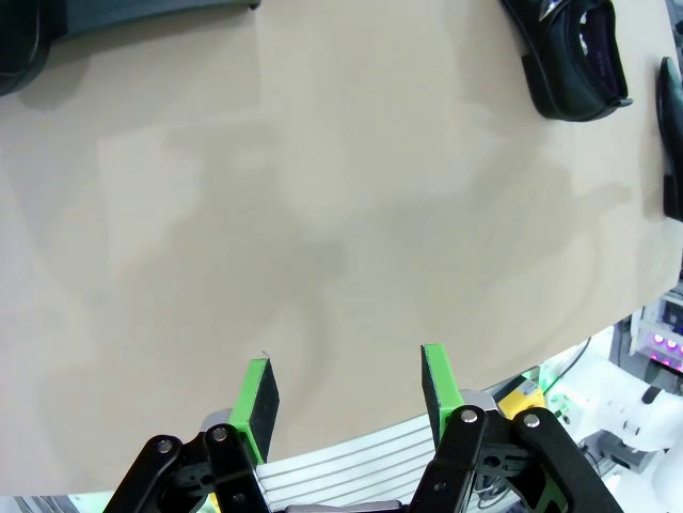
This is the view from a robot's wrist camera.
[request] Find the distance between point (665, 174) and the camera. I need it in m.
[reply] 0.468
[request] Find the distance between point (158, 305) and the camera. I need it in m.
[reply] 0.280
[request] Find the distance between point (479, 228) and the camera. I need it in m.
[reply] 0.361
